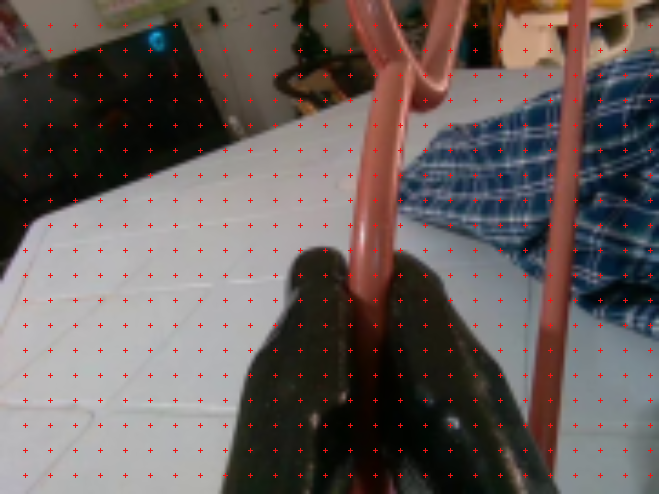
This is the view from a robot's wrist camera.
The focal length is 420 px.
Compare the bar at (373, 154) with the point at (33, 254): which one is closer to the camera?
The bar at (373, 154) is in front.

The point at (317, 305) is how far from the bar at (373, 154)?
My estimate is 1.3 inches.

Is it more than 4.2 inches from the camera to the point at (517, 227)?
yes

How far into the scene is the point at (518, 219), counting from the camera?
Its depth is about 8.5 inches.

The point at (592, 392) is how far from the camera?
Roughly 6.8 inches.

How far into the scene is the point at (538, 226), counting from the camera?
8.1 inches.

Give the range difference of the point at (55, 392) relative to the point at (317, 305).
7.8 inches behind.

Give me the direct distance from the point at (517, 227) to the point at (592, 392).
Best guess: 3.3 inches.

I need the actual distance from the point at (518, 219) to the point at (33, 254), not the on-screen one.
That's roughly 22.4 inches.

